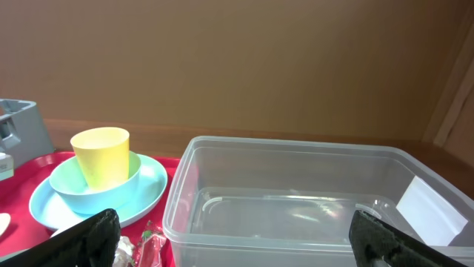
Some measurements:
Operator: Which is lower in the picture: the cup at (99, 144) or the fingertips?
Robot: the fingertips
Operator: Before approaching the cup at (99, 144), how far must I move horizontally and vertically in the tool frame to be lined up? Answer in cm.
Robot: left: 19.3 centimetres, then down: 8.4 centimetres
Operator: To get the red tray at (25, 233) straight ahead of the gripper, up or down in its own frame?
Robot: down
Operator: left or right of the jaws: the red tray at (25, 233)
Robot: left
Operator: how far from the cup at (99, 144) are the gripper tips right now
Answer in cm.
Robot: 31.0 centimetres
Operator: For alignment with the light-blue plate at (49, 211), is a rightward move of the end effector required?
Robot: nope
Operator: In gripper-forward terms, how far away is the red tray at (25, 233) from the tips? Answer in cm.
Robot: 14.4 centimetres
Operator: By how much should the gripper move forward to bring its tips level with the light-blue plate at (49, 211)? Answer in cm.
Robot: 17.5 centimetres
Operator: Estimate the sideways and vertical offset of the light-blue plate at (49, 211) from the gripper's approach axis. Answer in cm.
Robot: left: 25.2 centimetres, then down: 15.9 centimetres
